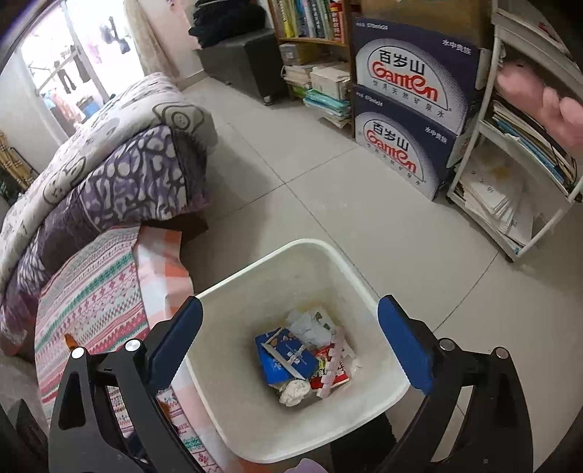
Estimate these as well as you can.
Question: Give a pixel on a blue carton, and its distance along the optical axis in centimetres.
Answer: 282,358, 36.5 cm

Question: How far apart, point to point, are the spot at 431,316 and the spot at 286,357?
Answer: About 34.5 cm

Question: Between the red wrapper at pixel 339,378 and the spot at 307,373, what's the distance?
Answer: About 7.1 cm

